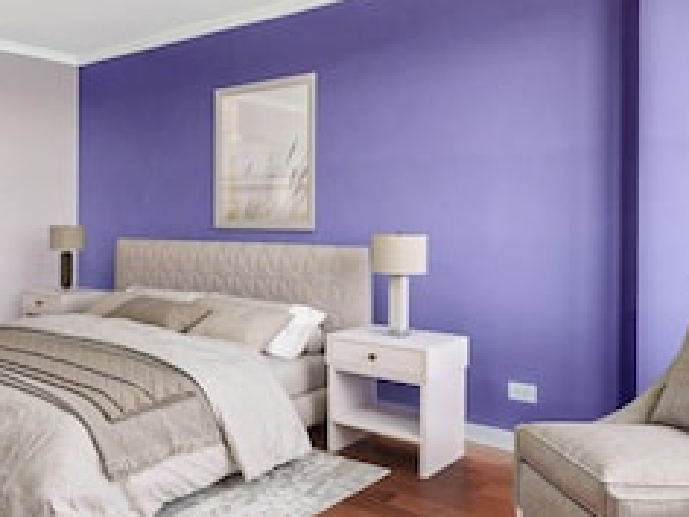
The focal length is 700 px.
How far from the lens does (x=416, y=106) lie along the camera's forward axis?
13.4 ft

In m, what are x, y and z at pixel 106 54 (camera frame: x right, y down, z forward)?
(-2.08, -1.78, 5.71)

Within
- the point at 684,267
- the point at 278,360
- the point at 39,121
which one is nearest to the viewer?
the point at 684,267

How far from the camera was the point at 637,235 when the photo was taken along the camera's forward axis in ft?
10.9

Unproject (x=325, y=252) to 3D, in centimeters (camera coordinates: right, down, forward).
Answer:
(-16, -6, 436)

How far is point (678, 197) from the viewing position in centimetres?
310

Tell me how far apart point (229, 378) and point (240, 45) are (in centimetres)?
262

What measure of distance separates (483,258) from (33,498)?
8.18 ft

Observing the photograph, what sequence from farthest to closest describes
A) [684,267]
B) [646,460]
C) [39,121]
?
[39,121], [684,267], [646,460]

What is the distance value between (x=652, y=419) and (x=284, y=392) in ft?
5.39

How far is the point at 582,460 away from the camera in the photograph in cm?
239

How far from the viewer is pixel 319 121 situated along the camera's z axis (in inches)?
176

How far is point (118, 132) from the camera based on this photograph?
5700 millimetres

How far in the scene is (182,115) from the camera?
205 inches

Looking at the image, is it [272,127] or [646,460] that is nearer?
[646,460]

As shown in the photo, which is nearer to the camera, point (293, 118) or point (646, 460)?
point (646, 460)

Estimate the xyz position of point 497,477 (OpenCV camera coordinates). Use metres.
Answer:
(0.68, 1.00, 3.53)

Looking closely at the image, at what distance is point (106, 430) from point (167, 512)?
19.8 inches

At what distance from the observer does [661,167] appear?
312cm

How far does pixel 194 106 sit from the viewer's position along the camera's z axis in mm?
5119

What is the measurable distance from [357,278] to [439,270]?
1.60 ft

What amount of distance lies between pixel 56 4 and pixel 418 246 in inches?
116

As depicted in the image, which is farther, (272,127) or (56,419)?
(272,127)
